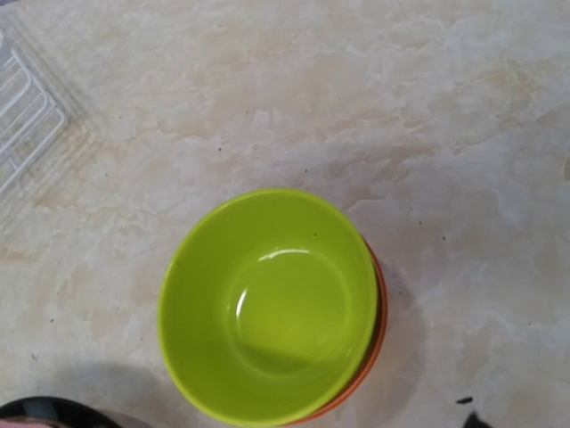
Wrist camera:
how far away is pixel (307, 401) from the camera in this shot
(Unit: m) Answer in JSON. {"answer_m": 0.187}
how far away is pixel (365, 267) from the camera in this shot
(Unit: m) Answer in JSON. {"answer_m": 0.197}
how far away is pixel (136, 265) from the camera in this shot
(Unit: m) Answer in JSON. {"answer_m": 0.320}
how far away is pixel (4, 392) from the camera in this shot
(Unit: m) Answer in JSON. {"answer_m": 0.314}
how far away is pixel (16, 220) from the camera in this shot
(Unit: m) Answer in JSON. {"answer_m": 0.370}
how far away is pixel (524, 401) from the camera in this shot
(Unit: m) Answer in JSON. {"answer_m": 0.223}
